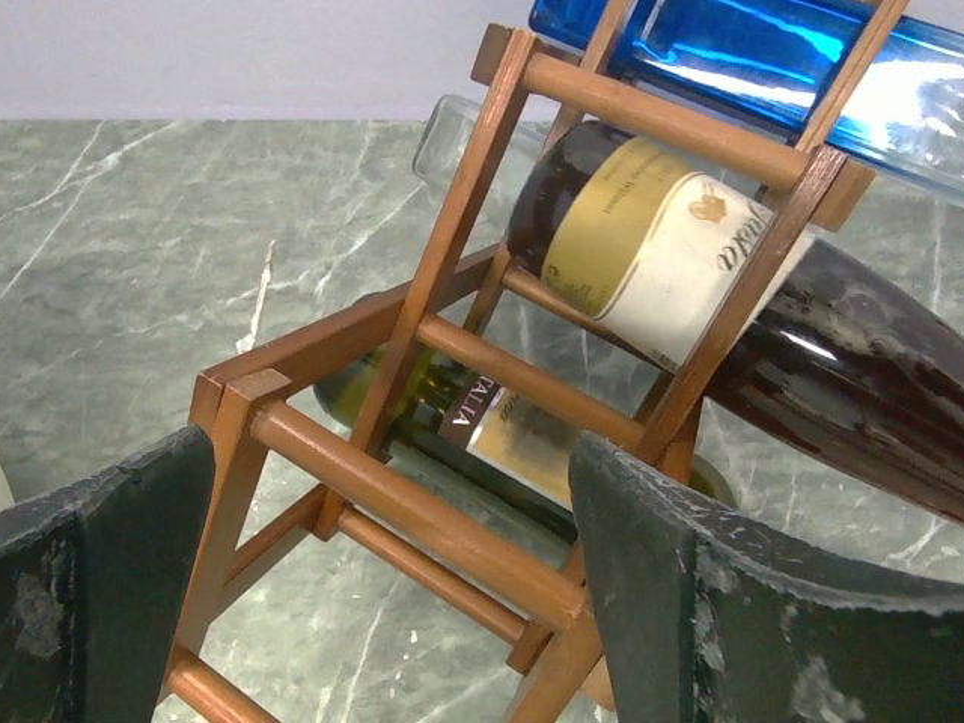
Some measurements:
Sliding the wine rack at pixel column 814, row 179 over to the wine bottle at pixel column 850, row 372 would move it in the image in this vertical direction: down.
Judged by distance to the camera, the blue bottle at pixel column 946, row 121 versus the wine rack at pixel column 814, row 179 is farther.
The answer for where the wine bottle at pixel column 850, row 372 is vertically in the image relative to the blue bottle at pixel column 946, row 121 is down.
The sideways direction that takes the gripper away from the wine rack at pixel column 814, row 179 is left.
Compared with the jaws, the wine bottle at pixel column 850, row 372 is further to the right in the image.
The sideways direction that takes the gripper away from the blue bottle at pixel column 946, row 121 is left.
